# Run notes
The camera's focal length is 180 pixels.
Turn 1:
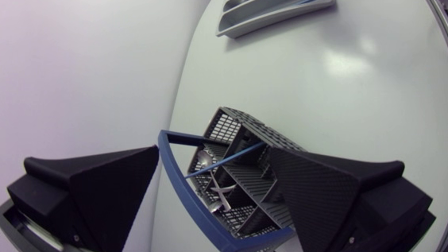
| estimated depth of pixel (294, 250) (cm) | 25.9 |
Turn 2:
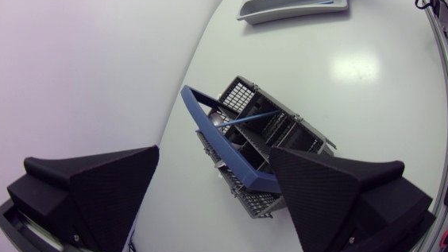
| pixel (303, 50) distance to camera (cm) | 38.4 |
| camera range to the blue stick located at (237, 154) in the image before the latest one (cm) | 28.7 |
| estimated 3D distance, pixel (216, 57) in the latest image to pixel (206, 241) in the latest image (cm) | 60.3 |
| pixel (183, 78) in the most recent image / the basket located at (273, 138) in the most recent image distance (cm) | 55.1 |
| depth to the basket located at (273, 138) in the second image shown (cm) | 33.5 |
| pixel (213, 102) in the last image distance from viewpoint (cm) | 34.6 |
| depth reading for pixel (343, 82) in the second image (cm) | 30.2 |
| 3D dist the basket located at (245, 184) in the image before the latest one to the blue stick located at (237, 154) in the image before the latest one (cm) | 5.4 |
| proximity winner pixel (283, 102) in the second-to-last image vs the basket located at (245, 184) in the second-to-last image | basket located at (245, 184) in the second-to-last image |
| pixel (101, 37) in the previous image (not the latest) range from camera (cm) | 50.1 |
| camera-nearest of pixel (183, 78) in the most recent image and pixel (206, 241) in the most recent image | pixel (206, 241) in the most recent image |
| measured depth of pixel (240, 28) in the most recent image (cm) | 57.6 |
